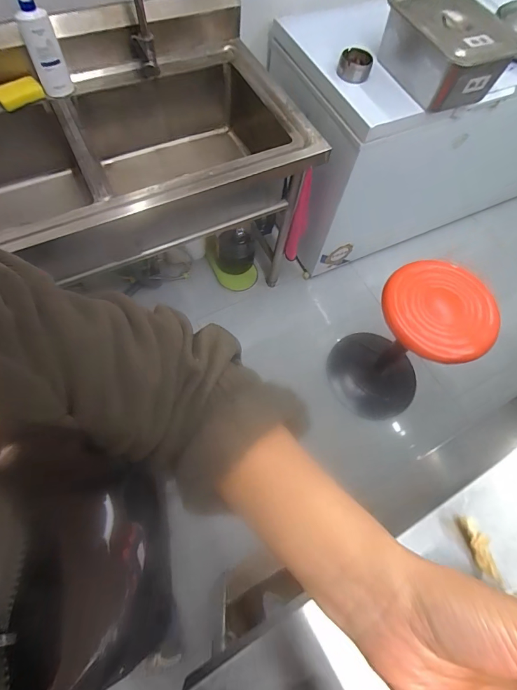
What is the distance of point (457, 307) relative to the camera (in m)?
1.005

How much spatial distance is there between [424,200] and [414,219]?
3.74 inches

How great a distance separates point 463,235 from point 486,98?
993 mm

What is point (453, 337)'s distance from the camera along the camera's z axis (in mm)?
974

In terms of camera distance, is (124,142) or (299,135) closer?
(299,135)

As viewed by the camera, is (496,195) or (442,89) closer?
(442,89)

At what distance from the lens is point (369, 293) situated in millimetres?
1633

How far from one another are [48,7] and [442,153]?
1.215m

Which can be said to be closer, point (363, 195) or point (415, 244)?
point (363, 195)

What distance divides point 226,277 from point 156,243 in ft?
1.987

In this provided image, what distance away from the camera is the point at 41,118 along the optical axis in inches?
36.46

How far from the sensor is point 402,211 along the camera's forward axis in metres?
1.453

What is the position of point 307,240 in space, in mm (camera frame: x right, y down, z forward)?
(198, -429, 1446)

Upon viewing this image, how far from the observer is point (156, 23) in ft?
3.039

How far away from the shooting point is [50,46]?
2.644 feet

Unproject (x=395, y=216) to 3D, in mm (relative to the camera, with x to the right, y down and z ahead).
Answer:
(569, -536, 1480)

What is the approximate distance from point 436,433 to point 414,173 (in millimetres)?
953

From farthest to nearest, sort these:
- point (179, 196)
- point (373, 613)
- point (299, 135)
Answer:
point (299, 135) > point (179, 196) > point (373, 613)

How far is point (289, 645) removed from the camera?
1.730 ft

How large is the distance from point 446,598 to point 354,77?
124.4 cm

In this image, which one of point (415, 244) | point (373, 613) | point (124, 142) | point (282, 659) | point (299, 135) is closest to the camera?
point (373, 613)

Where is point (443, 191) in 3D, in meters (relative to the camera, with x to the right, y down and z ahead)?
(0.779, -0.652, 1.499)

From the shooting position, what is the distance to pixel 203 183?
2.765ft
